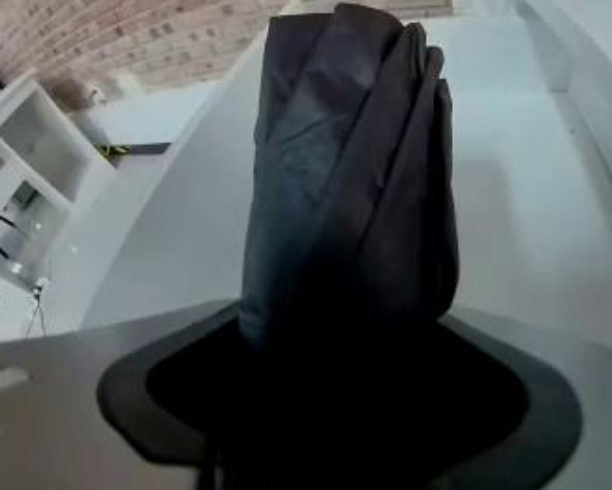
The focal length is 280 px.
How far off is the open white drawer located at (541,209) from whoever took this picture?
[1] 3.5 inches
[2] 12.2 inches
[3] 6.5 inches
[3] 6.5 inches
Check: the spot at (532,248) nearer than 11 inches to camera?
[1] Yes
[2] No
[1] Yes
Is the spot at (509,117) more remote from the camera than the spot at (81,190)?
[1] No
[2] Yes
[1] No
Is the spot at (154,102) nearer the camera than the spot at (564,327) is?
[1] No
[2] Yes
[1] No
What's the 3D distance the open white drawer located at (541,209) to the spot at (81,190)?
[1] 139.3 inches
[2] 267.2 inches
[3] 72.6 inches
[3] 72.6 inches
What distance is there between the spot at (532,248) and the spot at (509,117)?
[1] 13.9 inches
[2] 5.2 inches
[3] 3.2 inches
[4] 8.5 inches
[2] 5.2 inches
depth of the spot at (179,124)
[1] 26.7 inches
[2] 46.8 inches
[2] 46.8 inches
